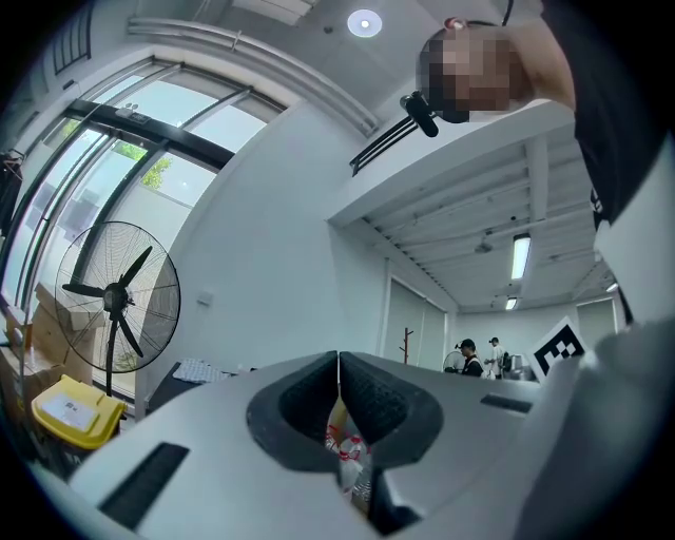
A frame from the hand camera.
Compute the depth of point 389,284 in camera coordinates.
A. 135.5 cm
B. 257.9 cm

B.

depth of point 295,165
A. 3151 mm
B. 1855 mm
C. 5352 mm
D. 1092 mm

B.

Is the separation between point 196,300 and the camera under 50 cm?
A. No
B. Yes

A.

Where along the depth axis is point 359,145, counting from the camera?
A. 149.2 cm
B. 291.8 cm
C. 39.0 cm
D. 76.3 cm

B.

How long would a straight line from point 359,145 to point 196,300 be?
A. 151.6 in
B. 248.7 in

A.

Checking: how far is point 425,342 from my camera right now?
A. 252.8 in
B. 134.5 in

B.

